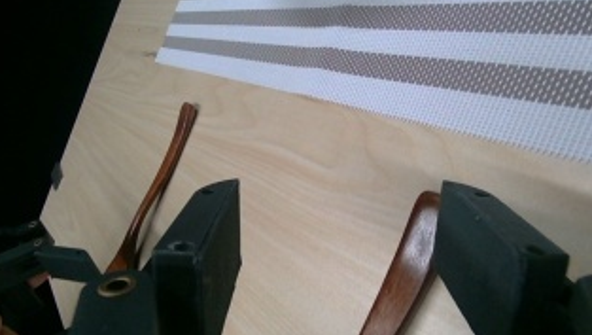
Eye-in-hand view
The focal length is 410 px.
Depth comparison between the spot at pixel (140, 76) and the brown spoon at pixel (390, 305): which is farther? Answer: spot at pixel (140, 76)
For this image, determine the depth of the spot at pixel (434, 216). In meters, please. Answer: 0.136
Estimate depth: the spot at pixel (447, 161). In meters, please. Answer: 0.146
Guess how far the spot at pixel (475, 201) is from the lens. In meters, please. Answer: 0.086
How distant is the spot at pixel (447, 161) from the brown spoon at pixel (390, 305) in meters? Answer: 0.054
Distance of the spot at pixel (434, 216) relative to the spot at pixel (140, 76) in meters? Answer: 0.342
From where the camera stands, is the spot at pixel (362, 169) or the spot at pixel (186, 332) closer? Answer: spot at pixel (186, 332)
